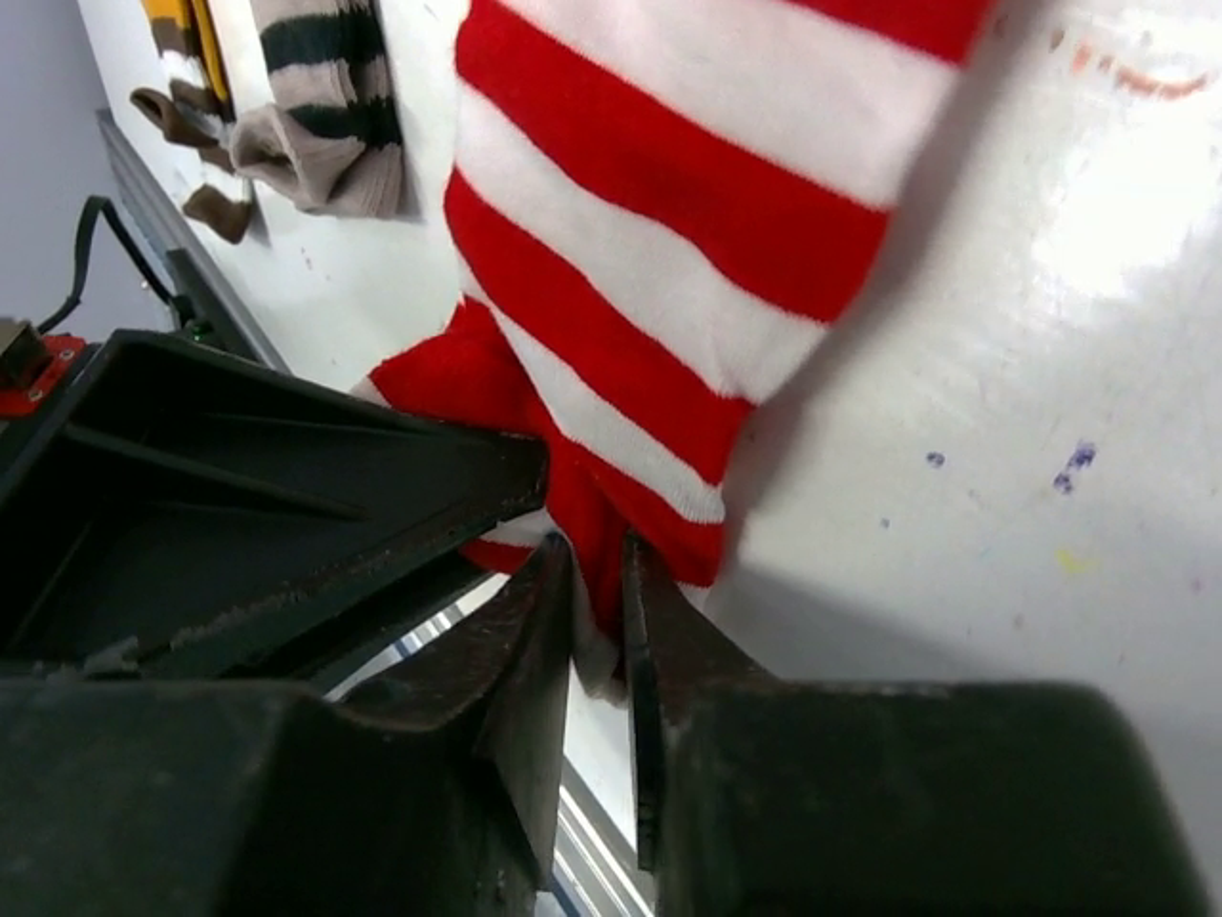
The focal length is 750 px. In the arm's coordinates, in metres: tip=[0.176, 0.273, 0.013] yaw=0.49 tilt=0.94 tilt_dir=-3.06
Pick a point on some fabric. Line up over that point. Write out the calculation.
Fabric: pixel (680, 170)
Going straight down, the gripper lands at: (635, 531)
Gap right in the image: about 0.024 m
Gap up in the image: about 0.075 m
Image right, in the arm's axes = (cos(yaw), sin(yaw)) = (cos(0.49), sin(0.49)) = (0.882, 0.471)
Image up, in the arm's axes = (-sin(yaw), cos(yaw)) = (-0.471, 0.882)
Move = gap right * image right + gap up * image up = 0.024 * (0.882, 0.471) + 0.075 * (-0.471, 0.882) = (-0.014, 0.077) m
Goal = tip + move = (0.176, 0.273) + (-0.014, 0.077) = (0.162, 0.350) m
Distance to move = sqrt((-0.014)^2 + 0.077^2) = 0.078 m
Lined up already (within 0.02 m)? 0.078 >= 0.02, so no
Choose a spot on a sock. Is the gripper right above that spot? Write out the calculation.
Sock: pixel (193, 115)
Going straight down, the gripper lands at: (635, 531)
Gap right in the image: about -0.262 m
Gap up in the image: about 0.056 m
Image right, in the arm's axes = (cos(yaw), sin(yaw)) = (cos(0.49), sin(0.49)) = (0.882, 0.471)
Image up, in the arm's axes = (-sin(yaw), cos(yaw)) = (-0.471, 0.882)
Move = gap right * image right + gap up * image up = -0.262 * (0.882, 0.471) + 0.056 * (-0.471, 0.882) = (-0.257, -0.074) m
Goal = tip + move = (0.176, 0.273) + (-0.257, -0.074) = (-0.081, 0.199) m
Distance to move = sqrt((-0.257)^2 + (-0.074)^2) = 0.267 m
Lined up (within 0.02 m)? 0.267 >= 0.02, so no
